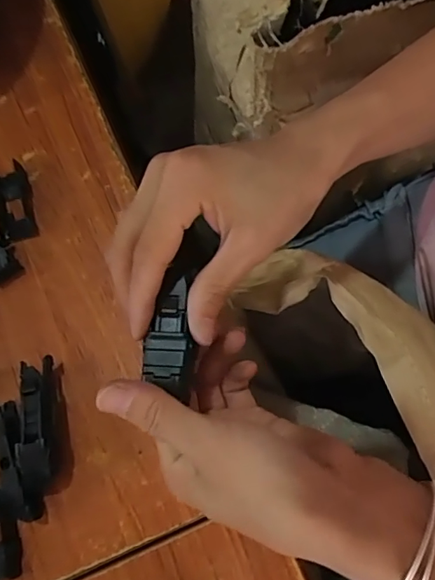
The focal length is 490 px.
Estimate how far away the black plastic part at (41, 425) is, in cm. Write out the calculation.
Edges: (44, 357), (43, 495)
Physical size ≈ 8.3 cm
Size in the image = √((44 - 43)² + (495 - 357)²) = 138 px
Distance = focal length × physical size / size in the image = 490 × 8.3 / 138 = 29.5 cm
